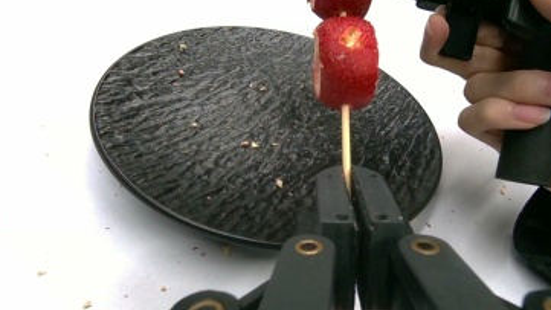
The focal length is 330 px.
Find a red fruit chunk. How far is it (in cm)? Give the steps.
Position in the image: (345, 51)
Edge pixels: (345, 17), (345, 103)
Size in the image = 103 - 17 = 86 px
Physical size: about 2.4 cm
Distance from the camera = focal length * physical size / size in the image = 330 * 2.4 / 86 = 9.2 cm
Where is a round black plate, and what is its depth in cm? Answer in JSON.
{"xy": [174, 118], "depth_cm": 19.1}
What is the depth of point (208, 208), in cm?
14.6
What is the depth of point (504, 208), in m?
0.220
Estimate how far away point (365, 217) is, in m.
0.080
